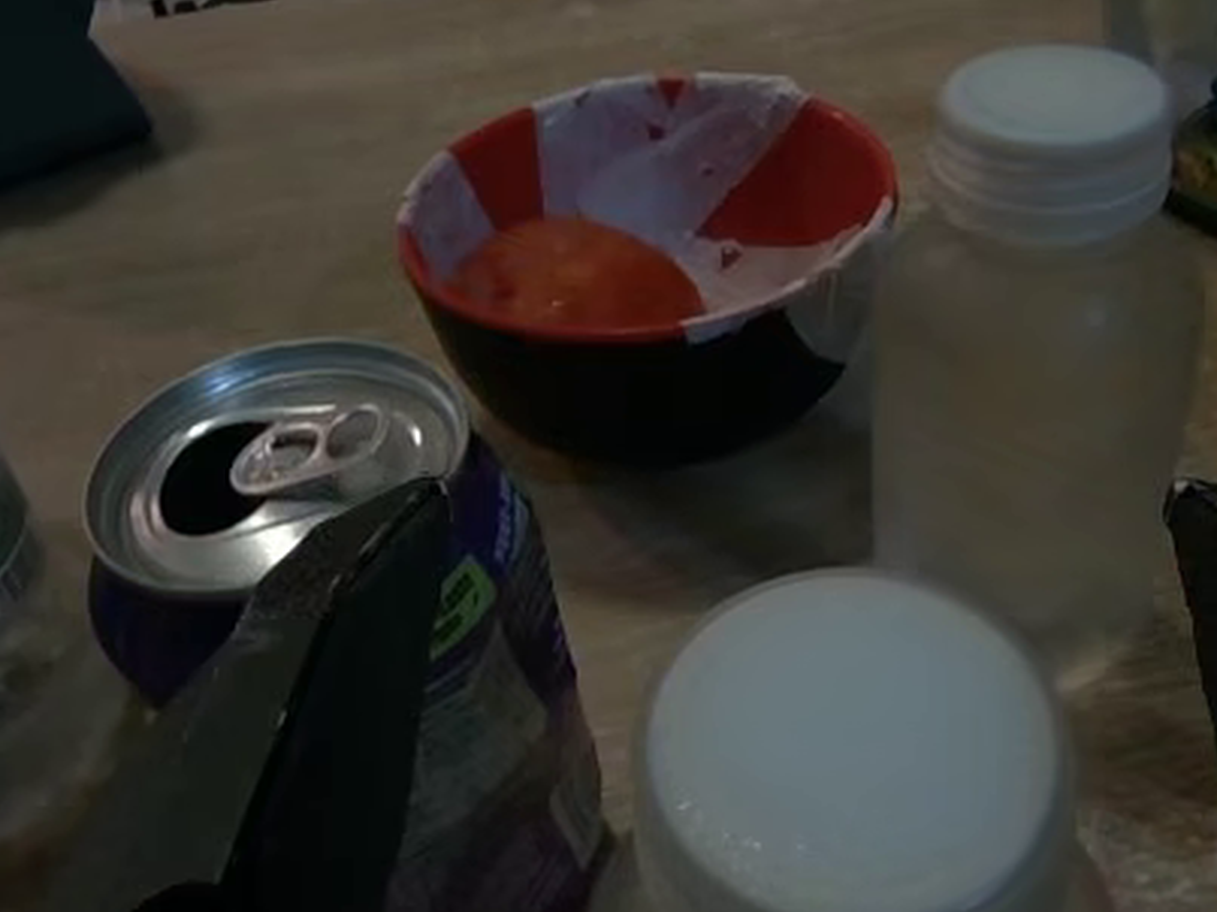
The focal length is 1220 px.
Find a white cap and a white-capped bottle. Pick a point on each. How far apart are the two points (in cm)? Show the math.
White cap: pixel (1058, 134), depth ~ 19.0 cm
White-capped bottle: pixel (1037, 324), depth ~ 20.2 cm
Difference in the image plane ~ 2.9 cm
Depth difference = 20.2 - 19.0 = 1.2 cm
Distance = sqrt(difference in the image plane**2 + depth difference**2) = sqrt(2.9**2 + 1.2**2) = 3.1 cm
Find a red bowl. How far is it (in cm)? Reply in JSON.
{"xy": [735, 173], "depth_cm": 35.0}
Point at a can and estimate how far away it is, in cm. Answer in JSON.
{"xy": [258, 445], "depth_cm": 17.1}
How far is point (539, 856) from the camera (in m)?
0.20
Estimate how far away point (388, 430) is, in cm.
17.2
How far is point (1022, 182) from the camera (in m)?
0.19
